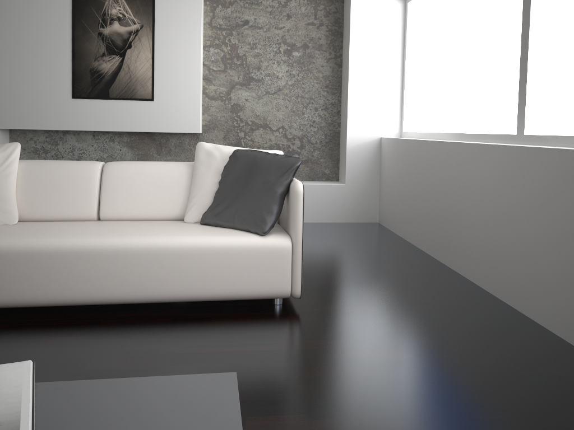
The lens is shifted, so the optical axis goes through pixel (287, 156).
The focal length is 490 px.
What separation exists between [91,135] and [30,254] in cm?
280

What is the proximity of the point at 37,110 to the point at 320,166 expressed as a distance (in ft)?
9.18

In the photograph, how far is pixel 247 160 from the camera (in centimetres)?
285

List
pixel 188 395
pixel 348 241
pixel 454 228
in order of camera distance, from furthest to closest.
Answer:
pixel 348 241 > pixel 454 228 > pixel 188 395

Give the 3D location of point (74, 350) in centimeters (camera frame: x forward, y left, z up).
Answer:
(203, 87, -80)

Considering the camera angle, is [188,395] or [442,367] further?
[442,367]

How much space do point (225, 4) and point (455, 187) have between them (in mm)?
2987

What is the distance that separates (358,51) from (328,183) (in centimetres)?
135

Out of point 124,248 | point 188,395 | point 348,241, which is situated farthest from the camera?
point 348,241

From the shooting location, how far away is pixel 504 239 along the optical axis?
275cm

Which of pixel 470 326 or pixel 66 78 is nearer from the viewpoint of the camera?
pixel 470 326

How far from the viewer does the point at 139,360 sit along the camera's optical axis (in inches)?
76.9

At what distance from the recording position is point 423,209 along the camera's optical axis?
3.88 meters

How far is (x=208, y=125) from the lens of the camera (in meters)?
5.04

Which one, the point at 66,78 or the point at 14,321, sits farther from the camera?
the point at 66,78

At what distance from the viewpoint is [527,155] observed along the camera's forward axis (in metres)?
2.55

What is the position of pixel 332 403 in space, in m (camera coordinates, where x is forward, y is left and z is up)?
(1.68, -0.16, -0.85)

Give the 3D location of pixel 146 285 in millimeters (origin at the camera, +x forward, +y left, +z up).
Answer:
(2394, 684, -631)

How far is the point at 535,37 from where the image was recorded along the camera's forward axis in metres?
2.90

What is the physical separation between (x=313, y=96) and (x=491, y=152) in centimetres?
251

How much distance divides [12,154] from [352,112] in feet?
10.1

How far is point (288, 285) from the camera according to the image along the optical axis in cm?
252

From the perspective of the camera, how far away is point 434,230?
367cm
